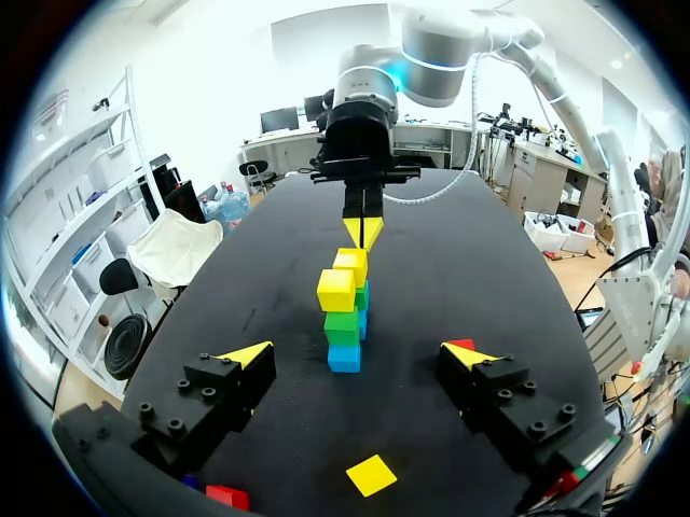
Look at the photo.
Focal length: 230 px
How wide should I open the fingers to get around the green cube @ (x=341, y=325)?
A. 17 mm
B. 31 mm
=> B
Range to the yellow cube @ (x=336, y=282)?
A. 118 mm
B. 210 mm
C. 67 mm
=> B
